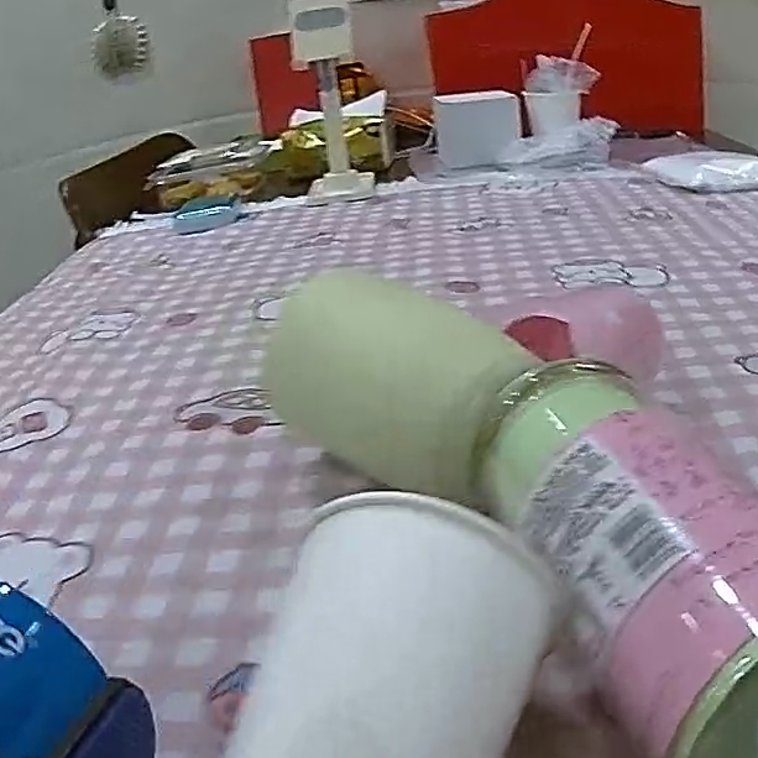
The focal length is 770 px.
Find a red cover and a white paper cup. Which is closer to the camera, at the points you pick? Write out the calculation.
Red cover: at (647, 53), depth ≈ 98.3 cm
White paper cup: at (413, 617), depth ≈ 16.4 cm
Depths: 16.4 < 98.3
Closer to the camera: white paper cup
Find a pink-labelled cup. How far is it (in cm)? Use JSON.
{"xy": [592, 322], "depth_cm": 31.0}
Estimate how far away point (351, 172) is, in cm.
81.4
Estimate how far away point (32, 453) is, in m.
0.373
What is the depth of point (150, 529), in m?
0.304
